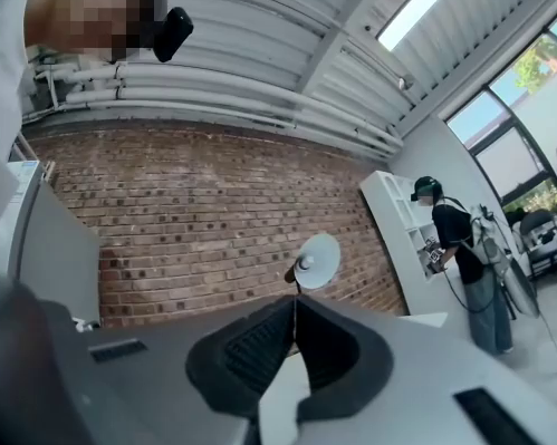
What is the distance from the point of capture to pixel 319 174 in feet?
5.074

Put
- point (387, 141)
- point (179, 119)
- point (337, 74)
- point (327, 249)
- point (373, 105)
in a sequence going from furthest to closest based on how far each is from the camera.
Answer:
point (387, 141) > point (373, 105) > point (337, 74) > point (179, 119) > point (327, 249)

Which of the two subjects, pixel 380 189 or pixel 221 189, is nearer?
pixel 221 189

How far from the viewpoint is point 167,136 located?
1082 millimetres

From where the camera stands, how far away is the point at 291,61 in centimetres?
117.9

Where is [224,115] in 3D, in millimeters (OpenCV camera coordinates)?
(-509, -964, 1345)

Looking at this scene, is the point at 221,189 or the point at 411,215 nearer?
the point at 221,189

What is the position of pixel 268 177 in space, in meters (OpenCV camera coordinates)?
(-0.082, -0.347, 1.287)

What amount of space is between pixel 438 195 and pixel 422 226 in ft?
2.276

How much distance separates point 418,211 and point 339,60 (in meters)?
1.815

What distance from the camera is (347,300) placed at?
3.624 feet

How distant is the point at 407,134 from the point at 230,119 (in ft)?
8.497

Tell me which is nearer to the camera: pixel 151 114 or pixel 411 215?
pixel 151 114

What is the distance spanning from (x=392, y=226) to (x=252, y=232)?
1.231 m

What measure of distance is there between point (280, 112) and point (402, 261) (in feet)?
5.712

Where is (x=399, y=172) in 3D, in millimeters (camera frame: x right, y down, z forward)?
(1926, -792, 2226)

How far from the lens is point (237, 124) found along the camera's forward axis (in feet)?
4.594

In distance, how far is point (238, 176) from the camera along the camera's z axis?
1.182 m

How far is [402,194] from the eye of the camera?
56.72 inches

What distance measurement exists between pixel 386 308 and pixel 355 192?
1177 millimetres

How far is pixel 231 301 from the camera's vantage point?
853 millimetres

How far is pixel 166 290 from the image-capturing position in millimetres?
752

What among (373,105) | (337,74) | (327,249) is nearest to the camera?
(327,249)
